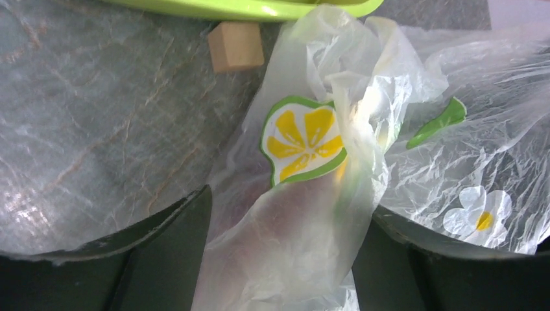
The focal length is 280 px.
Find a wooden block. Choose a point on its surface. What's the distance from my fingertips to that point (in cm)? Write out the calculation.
Where the fingertips would meet: at (275, 191), depth ≈ 14.9 cm
Wooden block: at (233, 39), depth ≈ 19.8 cm
Forward = object depth − fingertip depth = 19.8 − 14.9 = 4.9 cm
Right of the fingertips ≈ -3.0 cm
Down from the fingertips ≈ -10.2 cm
Straight-line distance = √(forward² + right² + down²) = √(4.9² + (-3.0)² + (-10.2)²) = 11.7 cm
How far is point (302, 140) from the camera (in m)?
0.138
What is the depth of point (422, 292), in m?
0.066
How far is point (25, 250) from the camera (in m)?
0.166
